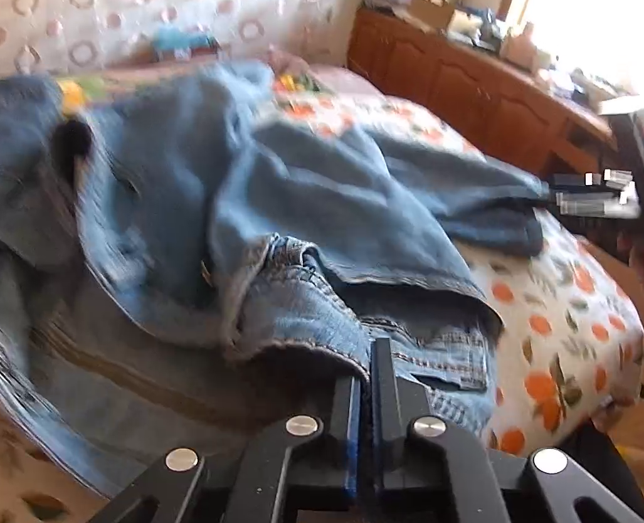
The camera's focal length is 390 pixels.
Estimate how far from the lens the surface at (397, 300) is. approximately 0.7 ft
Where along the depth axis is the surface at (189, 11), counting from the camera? approximately 5.3 ft
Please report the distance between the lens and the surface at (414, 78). approximately 5.7 ft
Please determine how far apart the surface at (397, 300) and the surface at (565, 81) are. approximately 5.0 ft
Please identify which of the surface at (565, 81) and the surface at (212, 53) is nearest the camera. the surface at (565, 81)
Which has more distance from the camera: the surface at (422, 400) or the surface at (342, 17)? the surface at (342, 17)
